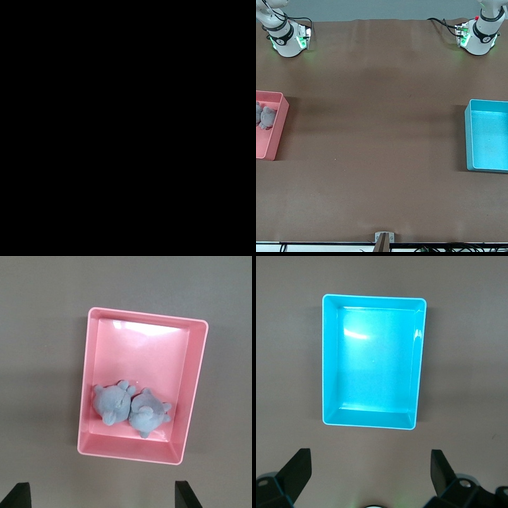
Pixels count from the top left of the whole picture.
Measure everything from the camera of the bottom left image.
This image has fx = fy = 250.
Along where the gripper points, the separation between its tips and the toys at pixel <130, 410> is 0.432 meters.
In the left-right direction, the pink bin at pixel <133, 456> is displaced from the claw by 0.049 meters right.
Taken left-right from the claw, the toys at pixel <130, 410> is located 0.043 meters right.
